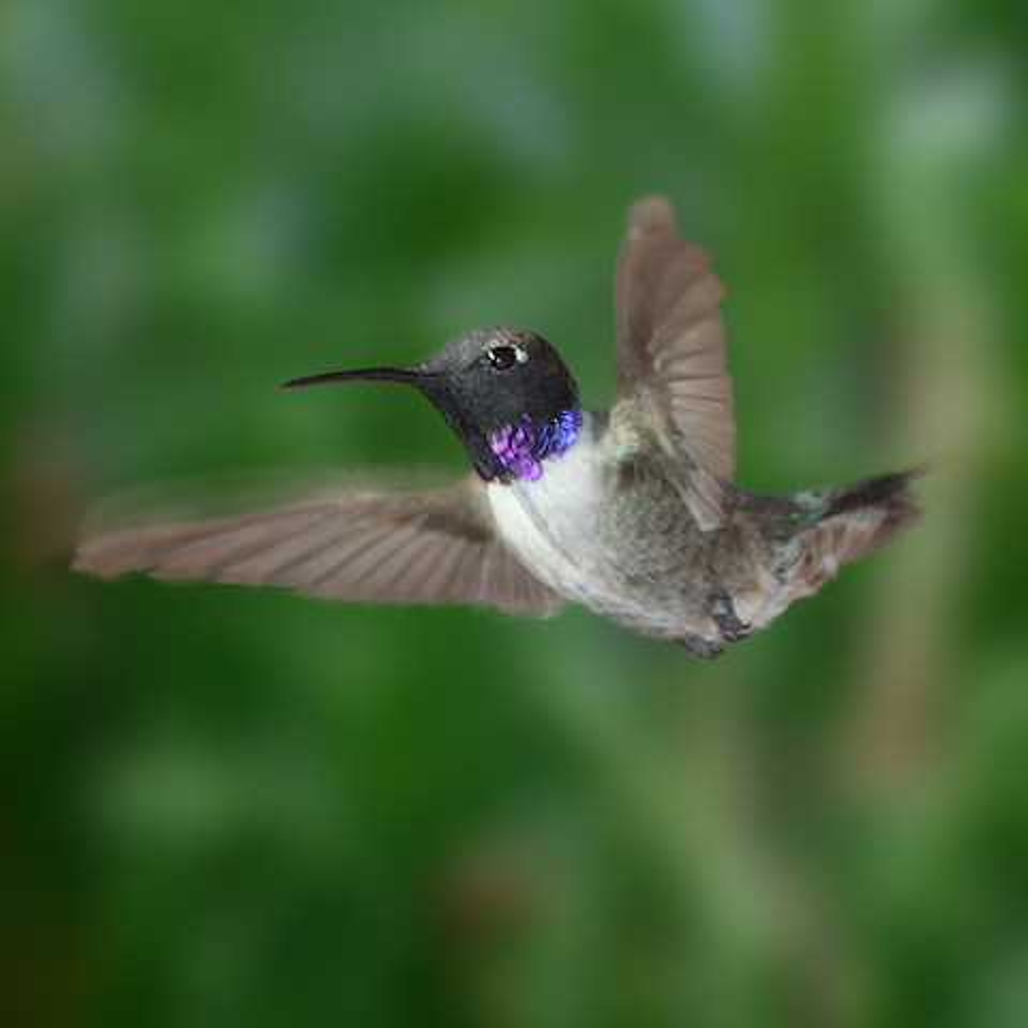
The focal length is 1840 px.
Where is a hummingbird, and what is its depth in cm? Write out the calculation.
Pixel: (562, 487)
Opposite edges: (80, 545), (915, 474)
Size in pixels = √((915 − 80)² + (545 − 474)²) = 838 px
Real size ≈ 11.2 cm
Distance = focal length × real size ÷ size in pixels = 1840 × 11.2 ÷ 838 = 24.6 cm
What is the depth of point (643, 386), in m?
0.23
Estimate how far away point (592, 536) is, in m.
0.24
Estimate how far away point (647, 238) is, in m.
0.20
